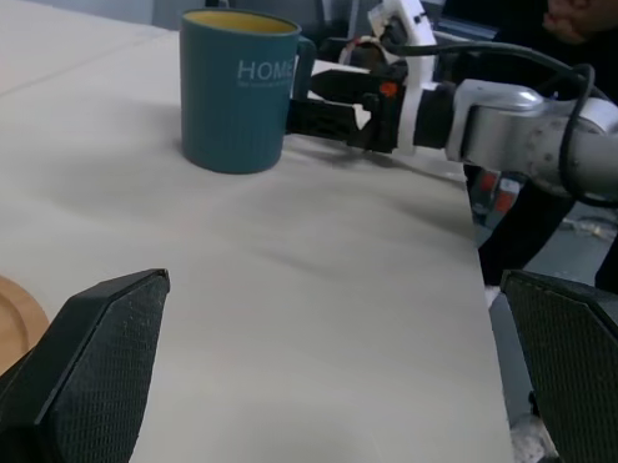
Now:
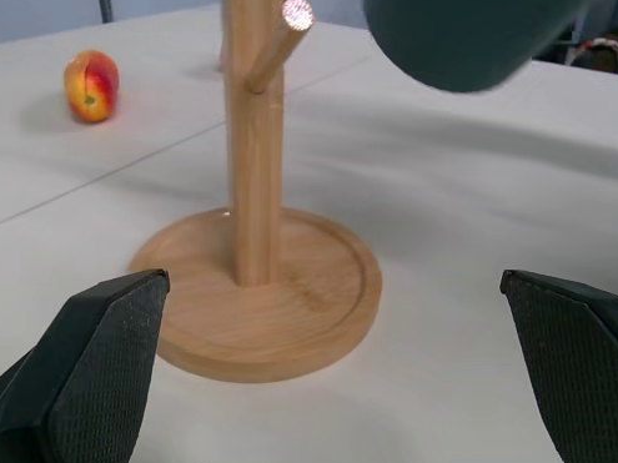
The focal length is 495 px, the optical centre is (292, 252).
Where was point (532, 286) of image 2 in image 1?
on the gripper
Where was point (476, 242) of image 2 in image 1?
[204, 275]
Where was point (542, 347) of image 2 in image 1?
on the gripper
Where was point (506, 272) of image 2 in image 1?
on the gripper
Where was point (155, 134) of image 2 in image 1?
out of view
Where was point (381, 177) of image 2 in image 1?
[98, 202]
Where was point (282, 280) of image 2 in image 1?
out of view
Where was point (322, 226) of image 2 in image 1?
out of view
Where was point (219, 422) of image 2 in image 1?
out of view
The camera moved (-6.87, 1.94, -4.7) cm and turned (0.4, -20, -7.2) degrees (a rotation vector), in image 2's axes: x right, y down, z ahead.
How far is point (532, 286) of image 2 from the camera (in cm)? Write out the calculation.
Same point in image 1: it moves with the camera, so can't triangulate
Depth ≈ 9.2 cm
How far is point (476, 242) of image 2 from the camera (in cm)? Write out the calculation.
Same point in image 1: (204, 275)
Lens distortion: small
With the camera's turn undone = (204, 275) rotated by (-0.4, 20, 7.2) degrees = (376, 278)
Disparity in x = 376 − 476 = -100 px
Pixels from centre = 376 − 292 = 84 px
Depth = (focal length × move right − pixels from centre × move ahead) ÷ disparity = (495 × (-6.87) − 84 × (-4.7)) ÷ (-100) = (-3400.65 − (-394.8)) ÷ (-100) = -3005.85 ÷ (-100) = 30.1 cm
